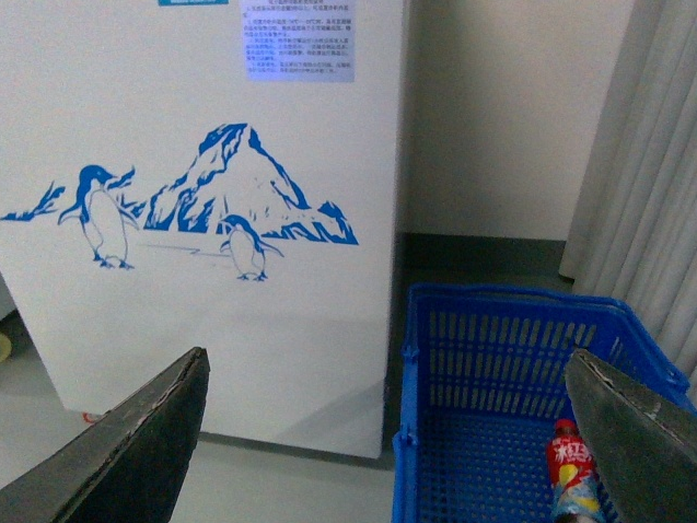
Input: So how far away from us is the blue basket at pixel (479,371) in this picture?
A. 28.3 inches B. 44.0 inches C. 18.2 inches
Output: A. 28.3 inches
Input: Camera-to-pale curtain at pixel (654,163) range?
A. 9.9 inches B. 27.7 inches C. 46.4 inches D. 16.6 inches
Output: B. 27.7 inches
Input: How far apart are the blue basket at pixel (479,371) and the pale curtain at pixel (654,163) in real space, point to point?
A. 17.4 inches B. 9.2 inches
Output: A. 17.4 inches
